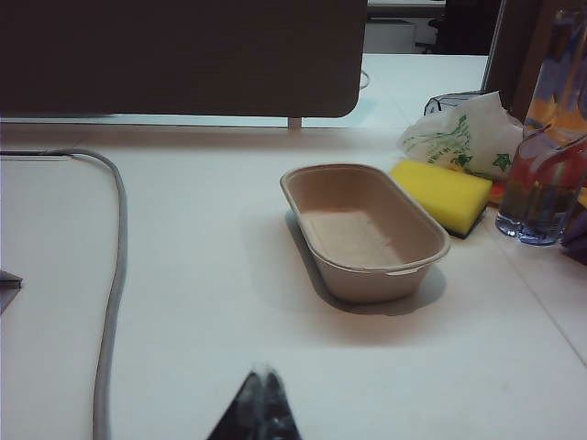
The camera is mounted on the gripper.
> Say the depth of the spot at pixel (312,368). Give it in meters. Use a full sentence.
Looking through the camera, the spot at pixel (312,368) is about 0.275 meters away.
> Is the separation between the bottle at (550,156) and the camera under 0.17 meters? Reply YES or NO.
NO
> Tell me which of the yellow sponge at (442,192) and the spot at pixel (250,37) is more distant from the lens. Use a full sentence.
Of the yellow sponge at (442,192) and the spot at pixel (250,37), the more distant from the viewpoint is the spot at pixel (250,37).
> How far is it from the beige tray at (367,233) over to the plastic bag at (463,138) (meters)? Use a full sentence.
The direct distance between the beige tray at (367,233) and the plastic bag at (463,138) works out to 0.178 meters.
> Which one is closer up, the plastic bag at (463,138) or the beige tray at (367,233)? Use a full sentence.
In the depth comparison of the plastic bag at (463,138) and the beige tray at (367,233), the closer one is the beige tray.
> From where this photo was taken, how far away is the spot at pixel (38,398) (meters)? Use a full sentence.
The z-distance from the camera to the spot at pixel (38,398) is 0.254 meters.
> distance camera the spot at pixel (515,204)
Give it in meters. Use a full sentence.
The distance from the camera to the spot at pixel (515,204) comes out to 0.415 meters.
